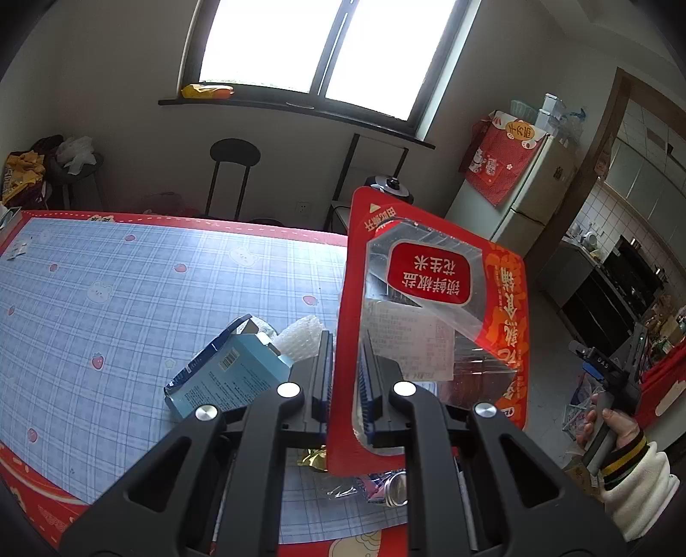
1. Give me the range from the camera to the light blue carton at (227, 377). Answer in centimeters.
28.7
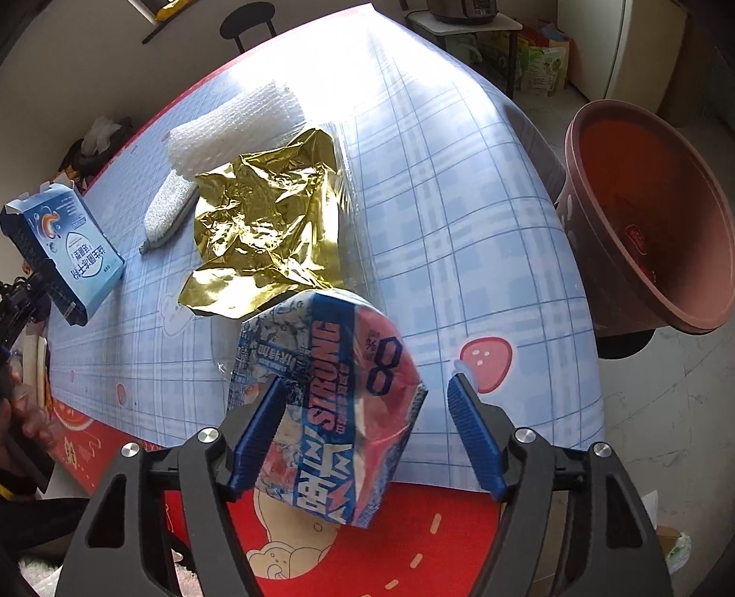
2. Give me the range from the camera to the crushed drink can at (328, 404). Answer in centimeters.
10.6
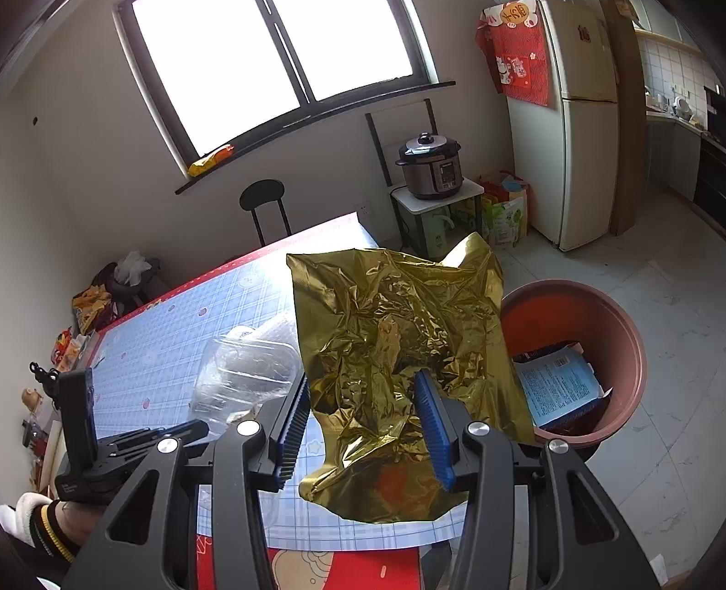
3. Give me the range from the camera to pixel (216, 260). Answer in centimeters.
145.8
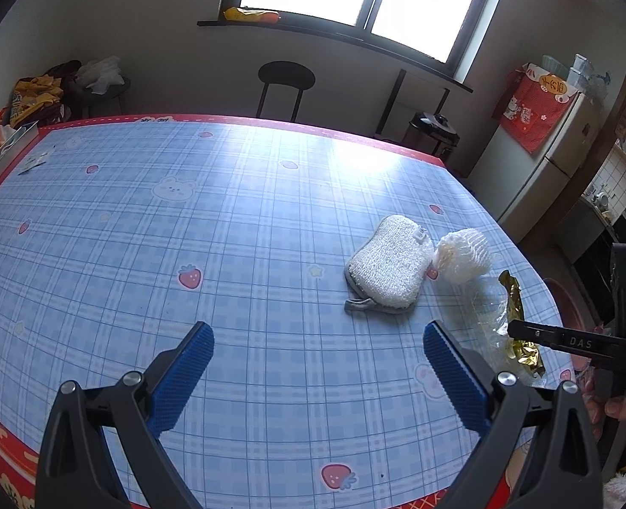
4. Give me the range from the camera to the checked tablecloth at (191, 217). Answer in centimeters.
29.5
